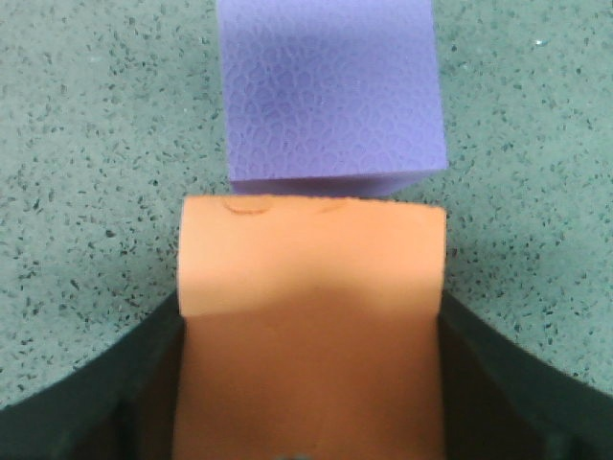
Query: What's the depth of the spot at pixel (207,263) in this frame, in centimetres?
Result: 9.8 cm.
Query: What's the camera's distance to the spot at pixel (551,28), in centimetres?
Result: 20.4 cm.
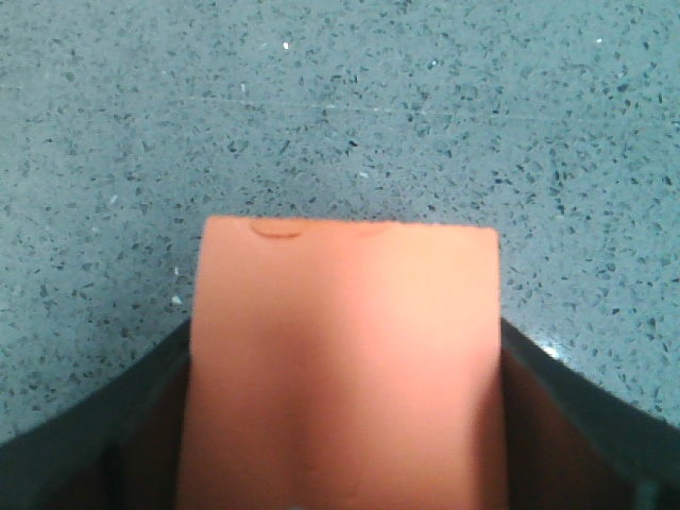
Query: What's the depth of the spot at pixel (384,395) in this frame, in centimetres?
Result: 9.4 cm.
Query: What's the camera's distance to the spot at pixel (520,383), in centimetres?
Result: 9.0 cm.
